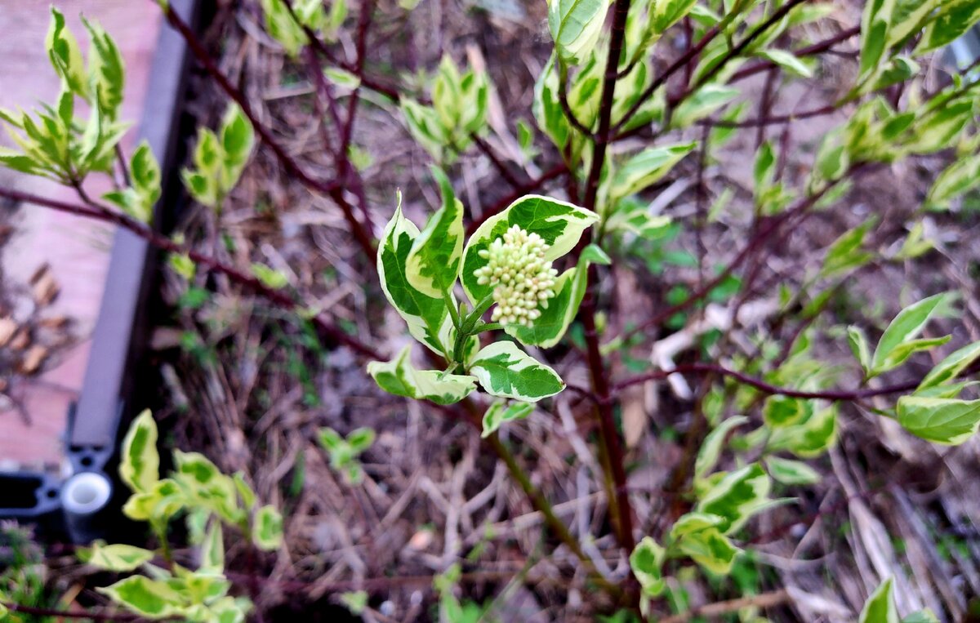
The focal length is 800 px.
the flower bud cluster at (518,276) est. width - 2.4 cm
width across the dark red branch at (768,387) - 0.4 cm
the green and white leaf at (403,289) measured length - 5.0 cm
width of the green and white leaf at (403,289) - 2.7 cm
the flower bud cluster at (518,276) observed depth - 23.6 cm
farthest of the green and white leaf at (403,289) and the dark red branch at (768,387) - the dark red branch
